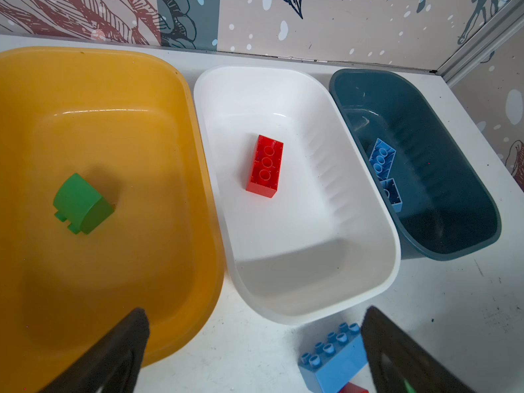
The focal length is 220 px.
(1) A person faces the camera. To push the green lego at (x=81, y=206) toward the red lego at (x=266, y=159), which way should they slide it, their right or left?
Solution: left
(2) Relative to the green lego at (x=81, y=206), is a rightward gripper move in the camera view a move away from or toward it?
Solution: away from
